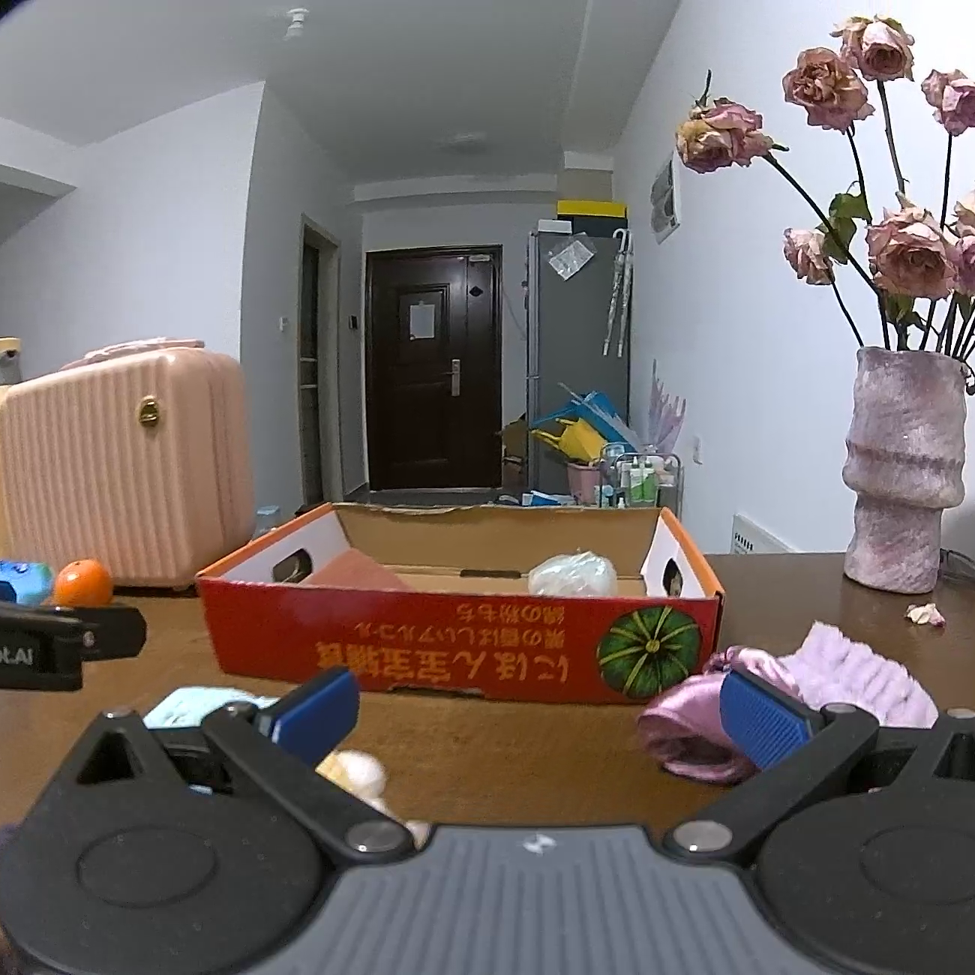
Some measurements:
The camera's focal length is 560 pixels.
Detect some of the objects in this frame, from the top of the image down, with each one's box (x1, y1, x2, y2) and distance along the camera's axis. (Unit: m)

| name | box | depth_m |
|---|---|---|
| dried pink rose | [866, 206, 956, 299] | 0.288 |
| dried pink rose | [784, 229, 833, 285] | 0.479 |
| stone flower vase | [843, 347, 967, 594] | 0.437 |
| red cardboard box | [197, 505, 723, 704] | 0.305 |
| clear plastic bag | [528, 552, 618, 597] | 0.382 |
| orange fruit | [52, 559, 113, 607] | 0.383 |

